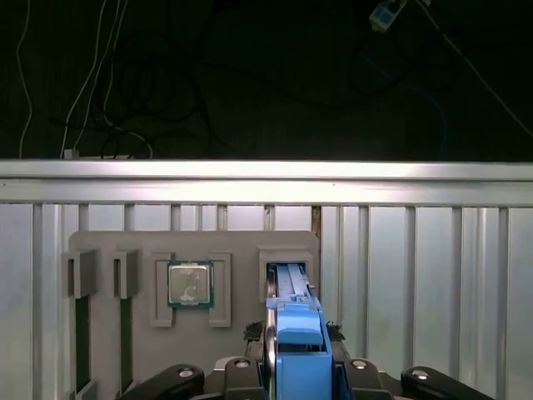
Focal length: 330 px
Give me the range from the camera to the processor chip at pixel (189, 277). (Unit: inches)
~10.2 inches
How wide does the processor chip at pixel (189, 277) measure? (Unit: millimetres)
~35 millimetres
